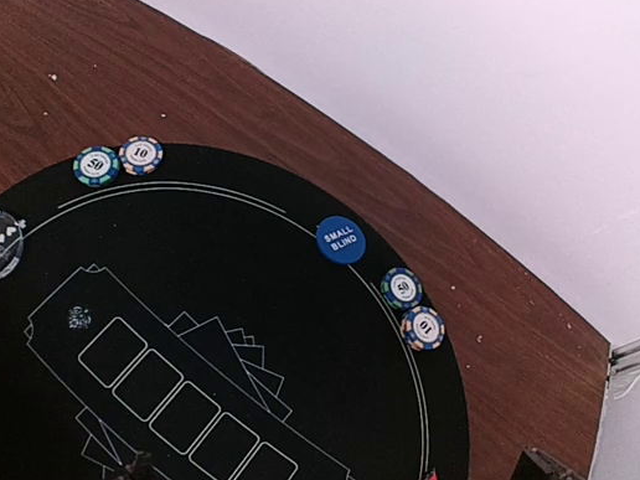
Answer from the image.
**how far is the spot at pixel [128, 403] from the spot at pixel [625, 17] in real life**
486 mm

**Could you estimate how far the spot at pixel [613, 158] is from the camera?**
343 mm

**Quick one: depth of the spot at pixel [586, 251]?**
424 mm

